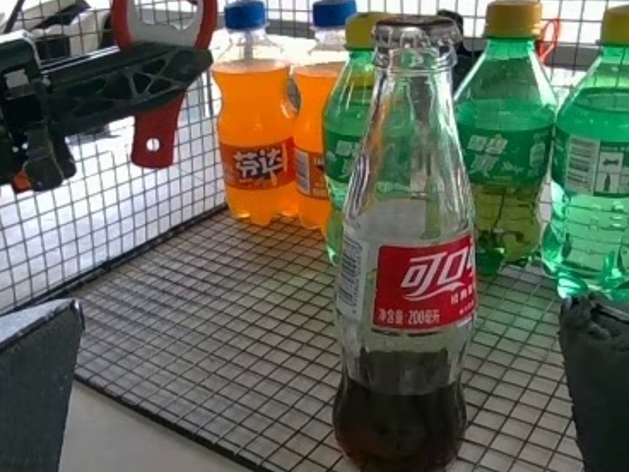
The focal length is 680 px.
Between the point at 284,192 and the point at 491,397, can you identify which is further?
the point at 284,192

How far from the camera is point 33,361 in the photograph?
0.080m

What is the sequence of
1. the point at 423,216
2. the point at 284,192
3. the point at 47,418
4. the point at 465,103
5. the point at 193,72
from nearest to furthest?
the point at 47,418 → the point at 423,216 → the point at 193,72 → the point at 465,103 → the point at 284,192

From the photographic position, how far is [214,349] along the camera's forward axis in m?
0.356

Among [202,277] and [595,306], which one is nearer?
[595,306]

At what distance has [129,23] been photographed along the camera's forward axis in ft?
0.942

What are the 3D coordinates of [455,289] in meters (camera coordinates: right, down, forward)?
(0.049, 0.019, 0.242)

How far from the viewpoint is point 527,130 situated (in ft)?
1.207

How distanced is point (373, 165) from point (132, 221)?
1.040 feet

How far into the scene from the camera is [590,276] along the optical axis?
1.212 feet

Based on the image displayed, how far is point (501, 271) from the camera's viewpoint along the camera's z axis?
0.419 metres

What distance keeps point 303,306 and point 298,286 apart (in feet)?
0.077

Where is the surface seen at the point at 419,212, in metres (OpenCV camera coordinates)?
(0.035, -0.008, 0.234)

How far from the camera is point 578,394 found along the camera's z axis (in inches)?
3.73

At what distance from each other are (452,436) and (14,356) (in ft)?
0.711

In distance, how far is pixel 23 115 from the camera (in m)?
0.270

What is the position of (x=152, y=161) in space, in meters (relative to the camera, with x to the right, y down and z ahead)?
(-0.077, -0.035, 0.317)

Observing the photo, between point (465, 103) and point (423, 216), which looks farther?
point (465, 103)

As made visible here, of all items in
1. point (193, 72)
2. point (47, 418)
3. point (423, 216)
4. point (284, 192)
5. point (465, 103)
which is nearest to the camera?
point (47, 418)

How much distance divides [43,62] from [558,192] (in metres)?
0.264

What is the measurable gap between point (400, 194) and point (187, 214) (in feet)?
1.036

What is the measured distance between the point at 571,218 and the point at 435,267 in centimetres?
16.0

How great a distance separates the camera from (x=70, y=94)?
273 millimetres
